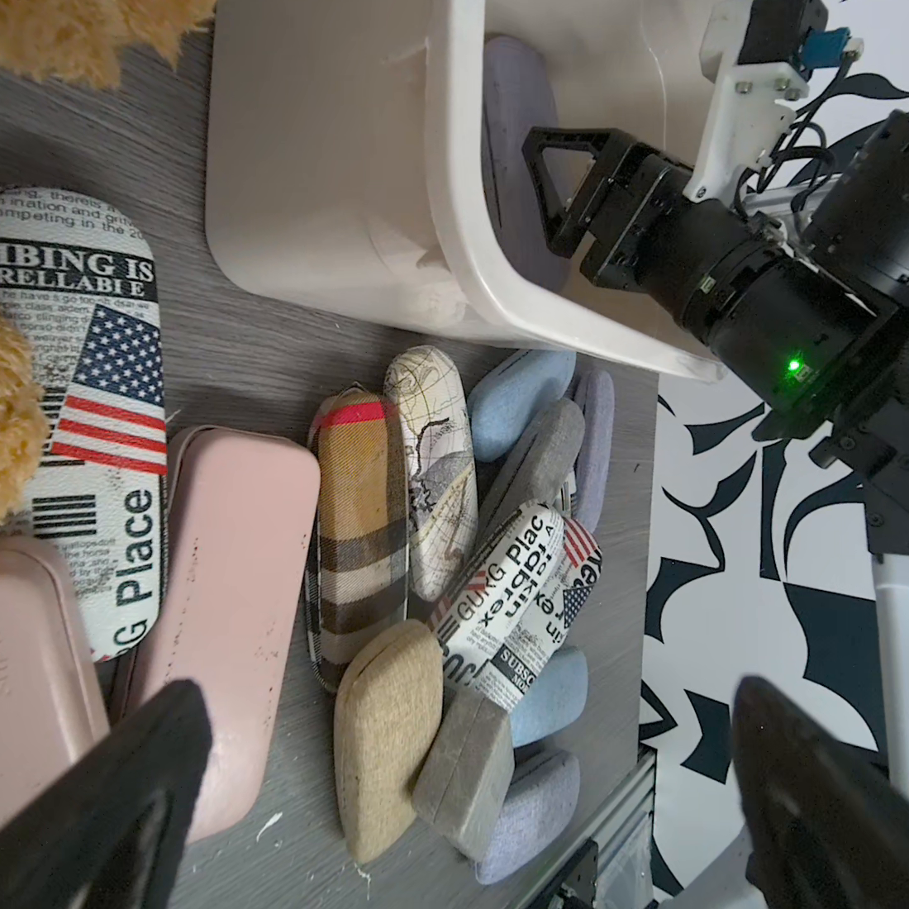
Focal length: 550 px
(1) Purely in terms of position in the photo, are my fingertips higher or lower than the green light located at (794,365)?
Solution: lower
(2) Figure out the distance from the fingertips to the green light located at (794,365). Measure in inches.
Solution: ~8.8 in
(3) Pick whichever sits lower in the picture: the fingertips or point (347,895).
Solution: point (347,895)
